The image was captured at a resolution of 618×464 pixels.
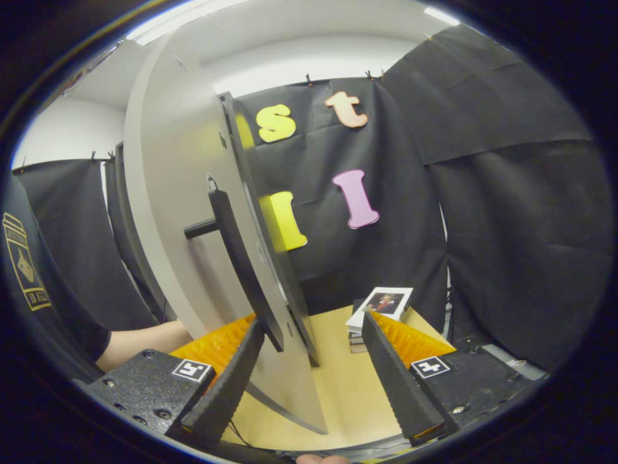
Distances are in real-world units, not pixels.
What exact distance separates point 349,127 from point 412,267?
827 mm

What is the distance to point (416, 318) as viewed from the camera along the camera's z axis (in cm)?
63.5

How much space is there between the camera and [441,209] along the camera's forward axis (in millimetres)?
917

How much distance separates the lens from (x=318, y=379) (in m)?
0.474

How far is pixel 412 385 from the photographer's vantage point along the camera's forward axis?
5.6 cm

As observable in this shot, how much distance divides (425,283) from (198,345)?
1.134 meters

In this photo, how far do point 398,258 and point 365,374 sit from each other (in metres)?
0.647

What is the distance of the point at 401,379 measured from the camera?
0.064 meters

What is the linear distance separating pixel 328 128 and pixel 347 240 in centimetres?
61.4

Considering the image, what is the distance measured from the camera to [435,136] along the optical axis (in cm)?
77.1

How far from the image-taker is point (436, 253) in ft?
3.118

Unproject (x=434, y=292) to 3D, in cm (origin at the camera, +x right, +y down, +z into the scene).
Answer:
(69.4, 35.6, 97.1)

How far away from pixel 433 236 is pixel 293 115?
0.975 m

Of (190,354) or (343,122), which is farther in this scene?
(343,122)

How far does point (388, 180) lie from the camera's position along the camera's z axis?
922 mm

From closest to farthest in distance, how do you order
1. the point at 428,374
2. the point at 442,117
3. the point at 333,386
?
1. the point at 428,374
2. the point at 333,386
3. the point at 442,117

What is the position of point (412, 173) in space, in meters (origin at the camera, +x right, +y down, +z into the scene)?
(0.505, -0.336, 0.912)

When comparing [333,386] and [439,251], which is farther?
[439,251]

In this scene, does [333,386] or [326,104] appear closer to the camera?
[333,386]

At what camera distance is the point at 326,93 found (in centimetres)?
88.3

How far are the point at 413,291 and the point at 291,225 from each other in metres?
0.727

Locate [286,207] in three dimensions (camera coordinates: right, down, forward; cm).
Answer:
(-9.3, -12.2, 89.7)

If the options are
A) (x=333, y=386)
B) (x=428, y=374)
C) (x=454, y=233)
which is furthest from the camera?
(x=454, y=233)
